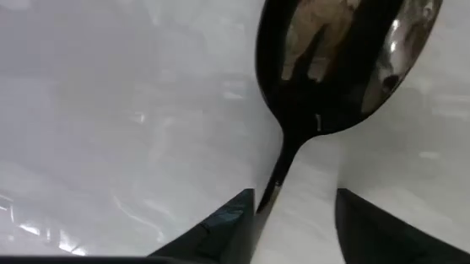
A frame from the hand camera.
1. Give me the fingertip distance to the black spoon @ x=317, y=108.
1.6 in.
